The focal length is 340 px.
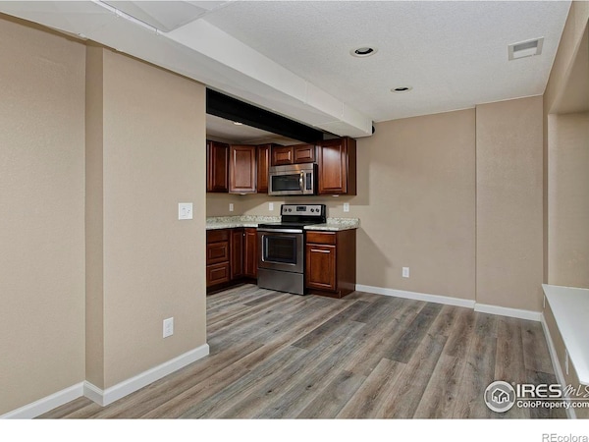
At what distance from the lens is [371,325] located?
3404 mm

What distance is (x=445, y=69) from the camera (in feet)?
9.40

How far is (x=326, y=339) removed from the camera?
3058 mm

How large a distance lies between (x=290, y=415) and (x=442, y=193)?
321cm

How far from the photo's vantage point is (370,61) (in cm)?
270

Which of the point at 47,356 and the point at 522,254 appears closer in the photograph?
the point at 47,356

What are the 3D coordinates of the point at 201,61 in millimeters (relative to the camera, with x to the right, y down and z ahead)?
(-594, -1020, 2171)

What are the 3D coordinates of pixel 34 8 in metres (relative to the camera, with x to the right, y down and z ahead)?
(-1.16, -0.95, 1.50)

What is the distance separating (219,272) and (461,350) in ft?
10.2

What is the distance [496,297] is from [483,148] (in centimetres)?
163

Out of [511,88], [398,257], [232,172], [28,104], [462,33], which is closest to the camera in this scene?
[28,104]

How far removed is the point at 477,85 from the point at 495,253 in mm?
1765

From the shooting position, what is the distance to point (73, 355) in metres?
2.11

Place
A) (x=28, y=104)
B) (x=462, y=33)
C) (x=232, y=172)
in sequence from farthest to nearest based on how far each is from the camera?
(x=232, y=172) → (x=462, y=33) → (x=28, y=104)

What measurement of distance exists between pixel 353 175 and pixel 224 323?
8.54 feet

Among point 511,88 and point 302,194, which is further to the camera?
point 302,194

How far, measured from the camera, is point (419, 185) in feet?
14.1

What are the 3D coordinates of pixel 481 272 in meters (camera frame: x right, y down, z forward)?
(2.08, 0.57, 3.82)

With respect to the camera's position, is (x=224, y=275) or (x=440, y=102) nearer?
(x=440, y=102)

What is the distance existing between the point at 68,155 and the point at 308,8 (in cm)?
168

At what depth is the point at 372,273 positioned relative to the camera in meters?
4.66

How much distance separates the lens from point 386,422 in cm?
145

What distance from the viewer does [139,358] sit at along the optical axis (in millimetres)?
2246
